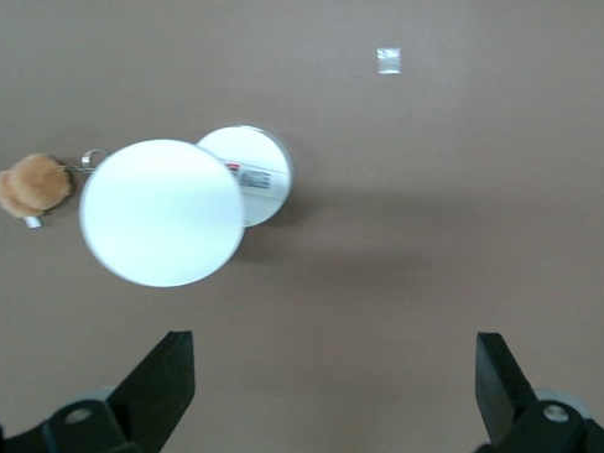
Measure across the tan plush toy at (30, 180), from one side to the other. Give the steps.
Real span ≈ 6.1 cm
Opposite edges: (19, 162), (47, 209)
Span in the image = √((47 − 19)² + (209 − 162)²) = 55 px
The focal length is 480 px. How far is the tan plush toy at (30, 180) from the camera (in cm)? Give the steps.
Depth = focal length × real span / span in the image = 480 × 6.1 / 55 = 53.2 cm
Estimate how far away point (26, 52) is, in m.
0.559
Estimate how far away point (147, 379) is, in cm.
12.0
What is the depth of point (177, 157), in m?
0.359
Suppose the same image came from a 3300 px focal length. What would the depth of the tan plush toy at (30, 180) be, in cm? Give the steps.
Depth = focal length × real span / span in the image = 3300 × 6.1 / 55 = 366.0 cm
